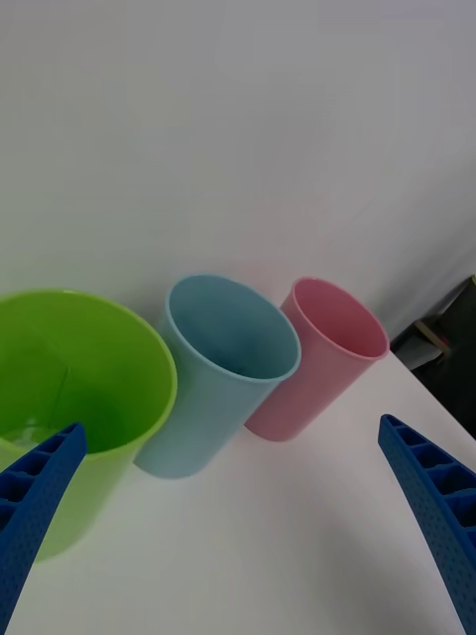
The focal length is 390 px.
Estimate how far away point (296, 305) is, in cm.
52.0
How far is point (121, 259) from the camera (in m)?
0.48
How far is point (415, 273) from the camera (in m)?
1.09
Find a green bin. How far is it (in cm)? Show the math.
Pixel: (52, 360)
Edges: (88, 295), (88, 526)
Size in the image = 526 - 295 = 231 px
True size ≈ 23.2 cm
Depth = focal length * true size / size in the image = 390 * 23.2 / 231 = 39.2 cm
